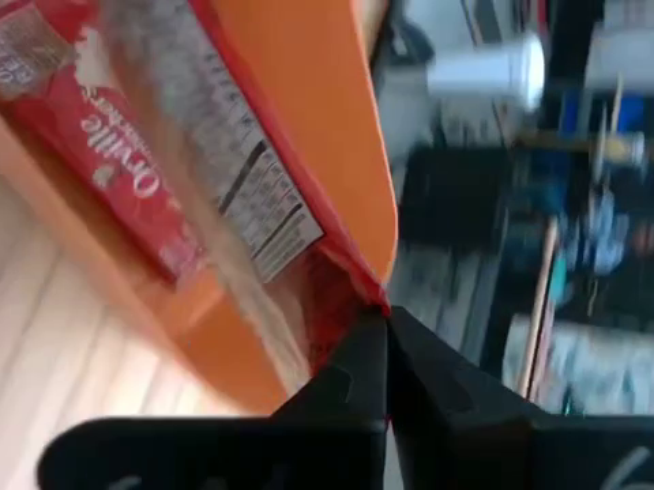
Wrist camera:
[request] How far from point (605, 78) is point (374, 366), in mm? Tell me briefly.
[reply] Straight-line distance, point (374, 366) to point (605, 78): 4259 millimetres.
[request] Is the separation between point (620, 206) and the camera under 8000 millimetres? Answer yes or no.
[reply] Yes
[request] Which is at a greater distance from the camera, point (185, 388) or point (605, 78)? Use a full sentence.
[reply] Ranking point (185, 388) and point (605, 78) by depth, the farther comes out as point (605, 78).
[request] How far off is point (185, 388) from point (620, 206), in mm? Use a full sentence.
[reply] From point (620, 206) to point (185, 388) it is 3477 millimetres.
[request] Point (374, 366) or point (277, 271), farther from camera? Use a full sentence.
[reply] Depth comparison of point (374, 366) and point (277, 271): the farther is point (277, 271).
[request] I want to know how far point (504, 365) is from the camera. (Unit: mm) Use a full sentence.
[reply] Point (504, 365) sits 2431 millimetres from the camera.
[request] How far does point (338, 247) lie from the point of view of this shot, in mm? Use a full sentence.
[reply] The z-distance from the camera to point (338, 247) is 108 millimetres.
